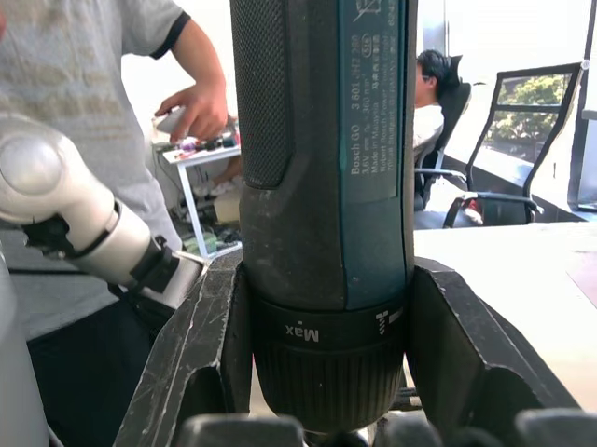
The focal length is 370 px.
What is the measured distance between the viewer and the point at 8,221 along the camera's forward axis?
0.764 ft

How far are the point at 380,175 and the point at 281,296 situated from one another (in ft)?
0.101

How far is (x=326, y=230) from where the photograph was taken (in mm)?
67

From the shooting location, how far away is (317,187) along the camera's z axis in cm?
6.5

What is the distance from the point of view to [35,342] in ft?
1.638

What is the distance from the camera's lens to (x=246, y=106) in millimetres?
69

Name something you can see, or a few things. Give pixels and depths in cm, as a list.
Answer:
- person [92, 92]: 50.8 cm

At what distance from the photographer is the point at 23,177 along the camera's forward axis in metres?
0.220

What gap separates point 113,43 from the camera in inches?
21.76

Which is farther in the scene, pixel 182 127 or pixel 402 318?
pixel 182 127

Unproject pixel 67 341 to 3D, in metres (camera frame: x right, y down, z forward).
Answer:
(-0.343, 0.178, 0.525)

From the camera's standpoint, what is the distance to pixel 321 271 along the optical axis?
0.070 m

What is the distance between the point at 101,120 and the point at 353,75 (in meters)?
0.563

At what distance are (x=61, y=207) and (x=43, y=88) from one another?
1.036 ft

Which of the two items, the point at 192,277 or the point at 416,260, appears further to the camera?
the point at 192,277

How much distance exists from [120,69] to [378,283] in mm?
635

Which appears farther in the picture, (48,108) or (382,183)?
(48,108)

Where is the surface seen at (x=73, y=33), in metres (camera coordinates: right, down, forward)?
(-0.306, -0.246, 0.479)
